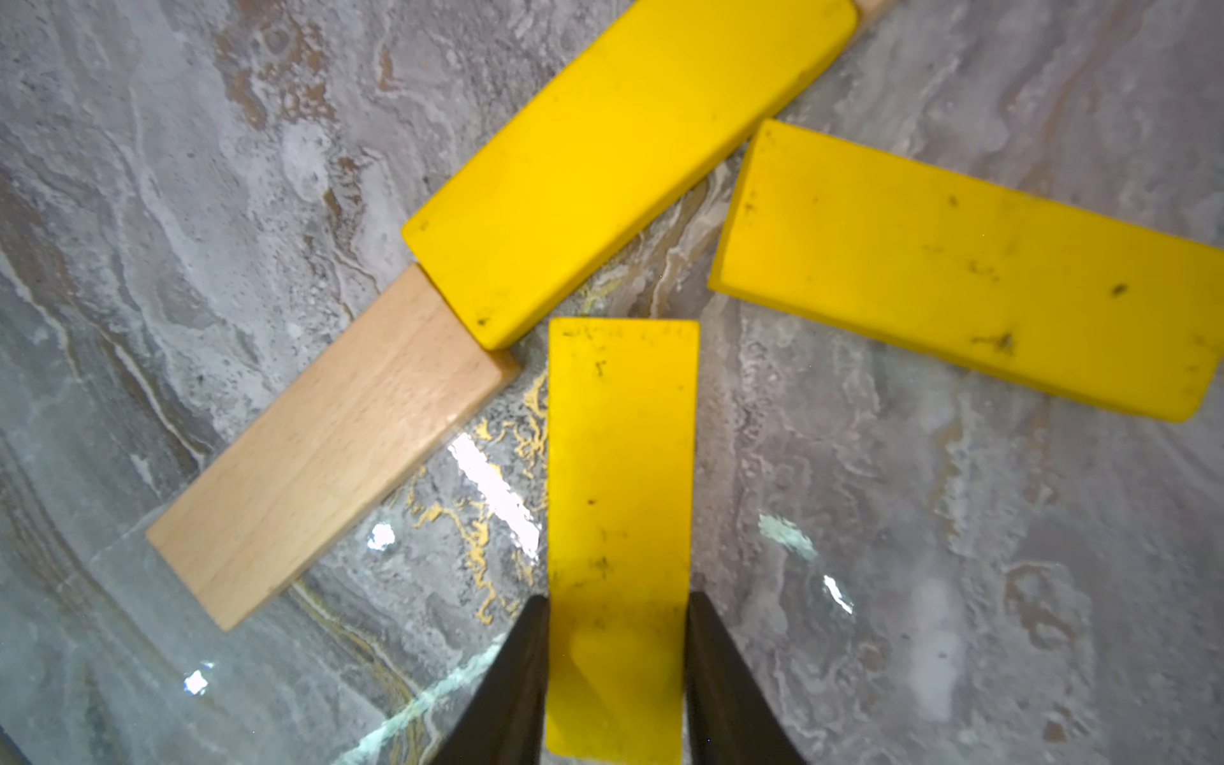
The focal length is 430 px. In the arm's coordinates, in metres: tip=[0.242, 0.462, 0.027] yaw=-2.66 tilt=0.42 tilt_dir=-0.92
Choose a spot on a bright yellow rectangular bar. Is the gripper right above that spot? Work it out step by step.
Bright yellow rectangular bar: pixel (622, 364)
Going straight down, the gripper lands at: (614, 620)
Offset right in the picture ≈ 0.002 m
Offset up in the picture ≈ 0.053 m
Picture right, in the arm's axes = (cos(yaw), sin(yaw)) = (cos(-2.66), sin(-2.66)) = (-0.886, -0.463)
Picture up, in the arm's axes = (-sin(yaw), cos(yaw)) = (0.463, -0.886)
Move = offset right * picture right + offset up * picture up = 0.002 * (-0.886, -0.463) + 0.053 * (0.463, -0.886) = (0.023, -0.048) m
Target = tip + move = (0.242, 0.462) + (0.023, -0.048) = (0.265, 0.414) m
Length of the move = sqrt(0.023^2 + (-0.048)^2) = 0.053 m
Lined up (within 0.02 m)? 0.053 >= 0.02, so no
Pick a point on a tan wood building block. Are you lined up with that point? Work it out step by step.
Tan wood building block: pixel (405, 375)
Going straight down, the gripper lands at: (614, 620)
Offset right in the picture ≈ -0.043 m
Offset up in the picture ≈ 0.051 m
Picture right, in the arm's axes = (cos(yaw), sin(yaw)) = (cos(-2.66), sin(-2.66)) = (-0.886, -0.463)
Picture up, in the arm's axes = (-sin(yaw), cos(yaw)) = (0.463, -0.886)
Move = offset right * picture right + offset up * picture up = -0.043 * (-0.886, -0.463) + 0.051 * (0.463, -0.886) = (0.062, -0.025) m
Target = tip + move = (0.242, 0.462) + (0.062, -0.025) = (0.304, 0.437) m
Length of the move = sqrt(0.062^2 + (-0.025)^2) = 0.067 m
Lined up (within 0.02 m)? 0.067 >= 0.02, so no
